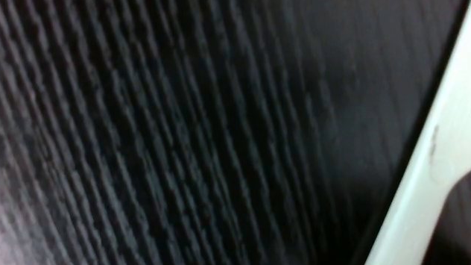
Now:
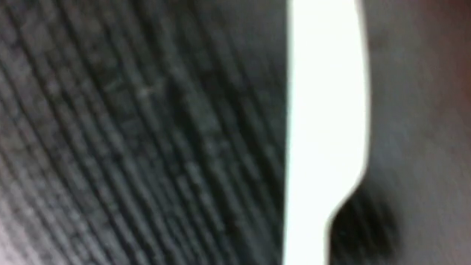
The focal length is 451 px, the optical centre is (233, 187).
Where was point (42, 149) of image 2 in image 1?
[155, 34]
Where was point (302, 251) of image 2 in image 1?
[430, 213]
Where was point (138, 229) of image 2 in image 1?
[245, 153]
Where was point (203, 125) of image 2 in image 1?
[347, 34]
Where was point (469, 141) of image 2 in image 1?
out of view
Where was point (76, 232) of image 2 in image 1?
[174, 145]
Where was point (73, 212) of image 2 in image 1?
[175, 119]
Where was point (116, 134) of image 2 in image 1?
[244, 29]
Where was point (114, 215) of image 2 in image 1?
[221, 131]
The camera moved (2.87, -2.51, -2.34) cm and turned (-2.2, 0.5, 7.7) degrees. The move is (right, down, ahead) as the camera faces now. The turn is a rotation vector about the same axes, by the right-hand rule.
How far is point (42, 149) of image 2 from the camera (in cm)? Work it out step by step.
Same point in image 1: (155, 34)
Lens distortion: small
With the camera's turn undone = (155, 34) rotated by (2.2, -0.5, -7.7) degrees = (129, 27)
Shift in y = 27 - 149 = -122 px
Pixels from centre = 27 - 187 = -160 px
Depth = (focal length * move down - pixels from centre * move ahead) / shift = (451 * (-2.51) - (-160) * (-2.34)) / (-122) = (-1132.01 - 374.4) / (-122) = -1506.41 / (-122) = 12.3 cm
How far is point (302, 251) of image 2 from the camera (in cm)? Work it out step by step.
Same point in image 1: (430, 213)
Lens distortion: small
With the camera's turn undone = (430, 213) rotated by (2.2, -0.5, -7.7) degrees = (426, 169)
Shift in x = 426 - 302 = 124 px
Pixels from centre = 426 - 233 = 193 px
Depth = (focal length * move right - pixels from centre * move ahead) / shift = (451 * 2.87 - 193 * (-2.34)) / 124 = (1294.37 - (-451.62)) / 124 = 1745.99 / 124 = 14.1 cm
